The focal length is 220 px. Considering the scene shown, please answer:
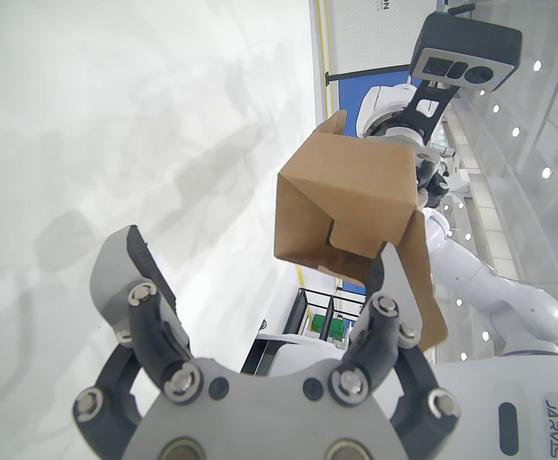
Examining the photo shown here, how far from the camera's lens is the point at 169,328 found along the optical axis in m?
0.074

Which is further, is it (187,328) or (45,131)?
(187,328)

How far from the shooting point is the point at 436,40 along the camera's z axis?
14.4 cm

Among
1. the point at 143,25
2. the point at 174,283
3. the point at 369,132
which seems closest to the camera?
the point at 143,25

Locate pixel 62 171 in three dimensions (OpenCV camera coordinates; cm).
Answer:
(-12.6, -3.4, 11.6)

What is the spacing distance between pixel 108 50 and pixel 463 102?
7.953 meters

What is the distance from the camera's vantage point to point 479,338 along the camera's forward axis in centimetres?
388.8

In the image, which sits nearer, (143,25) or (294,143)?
(143,25)

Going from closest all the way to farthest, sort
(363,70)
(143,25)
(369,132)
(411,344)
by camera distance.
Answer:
(411,344)
(143,25)
(369,132)
(363,70)

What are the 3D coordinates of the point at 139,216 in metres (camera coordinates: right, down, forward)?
(-0.109, -0.011, 0.166)

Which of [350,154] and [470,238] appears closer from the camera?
[350,154]

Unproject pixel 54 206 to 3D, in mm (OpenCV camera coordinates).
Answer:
(-129, -14, 114)

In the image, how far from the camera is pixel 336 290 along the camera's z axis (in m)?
4.206

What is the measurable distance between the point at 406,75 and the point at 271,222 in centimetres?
278.8

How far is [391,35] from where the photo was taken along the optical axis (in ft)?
6.917

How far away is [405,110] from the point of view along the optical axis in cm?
23.4

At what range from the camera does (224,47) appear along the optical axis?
227 millimetres

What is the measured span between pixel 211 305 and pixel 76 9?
0.910 feet

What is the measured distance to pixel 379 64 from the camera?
2.315 meters

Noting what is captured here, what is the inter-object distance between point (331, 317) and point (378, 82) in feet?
8.609

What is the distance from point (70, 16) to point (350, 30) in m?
2.995

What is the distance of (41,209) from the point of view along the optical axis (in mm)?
108

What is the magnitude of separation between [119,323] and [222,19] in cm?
29.0
